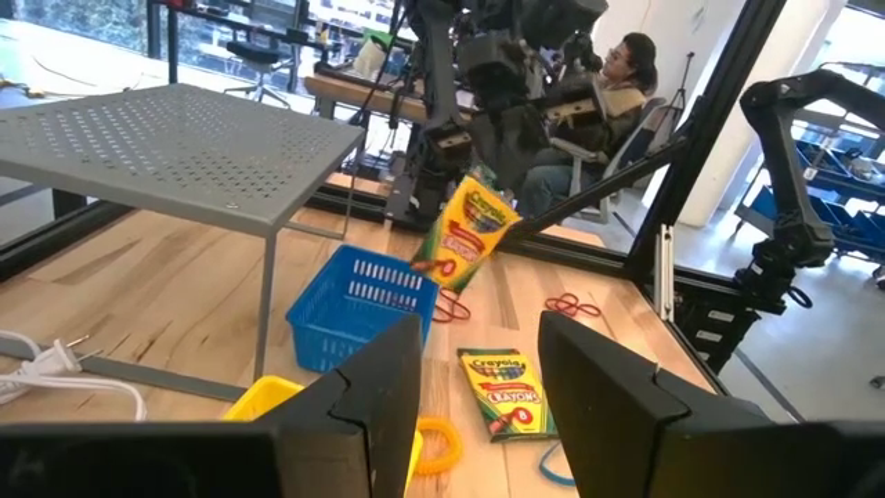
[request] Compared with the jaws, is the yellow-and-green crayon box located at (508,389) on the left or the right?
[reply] Should be right.
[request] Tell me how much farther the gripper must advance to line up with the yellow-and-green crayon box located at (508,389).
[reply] Looks like 251 mm.
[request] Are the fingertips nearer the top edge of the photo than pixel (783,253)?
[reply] No.
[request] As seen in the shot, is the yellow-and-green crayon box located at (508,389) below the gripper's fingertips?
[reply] Yes.
